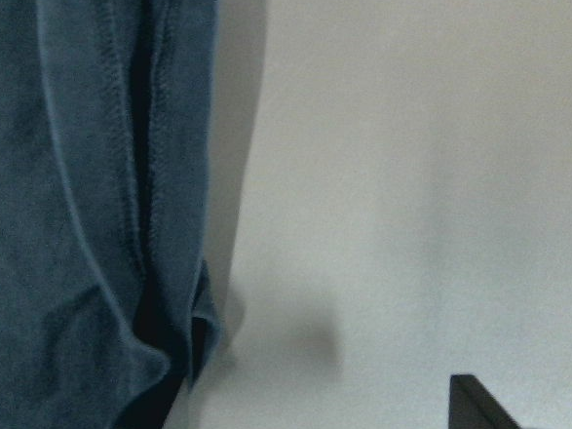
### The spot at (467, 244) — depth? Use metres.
about 0.187 m

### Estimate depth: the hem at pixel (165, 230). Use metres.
about 0.158 m

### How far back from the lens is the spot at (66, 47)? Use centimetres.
about 15.7 cm

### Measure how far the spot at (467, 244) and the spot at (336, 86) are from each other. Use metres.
about 0.085 m

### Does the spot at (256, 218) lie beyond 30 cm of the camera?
no

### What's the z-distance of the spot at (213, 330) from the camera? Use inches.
about 6.3 in

